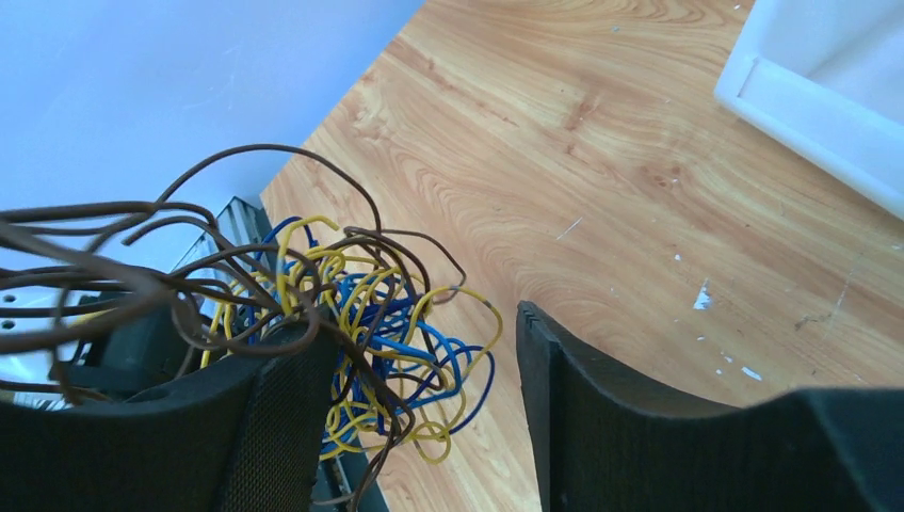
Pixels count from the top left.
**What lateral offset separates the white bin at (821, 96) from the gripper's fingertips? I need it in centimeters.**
17.5 centimeters right.

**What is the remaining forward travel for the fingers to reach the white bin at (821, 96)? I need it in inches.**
4.2 inches.

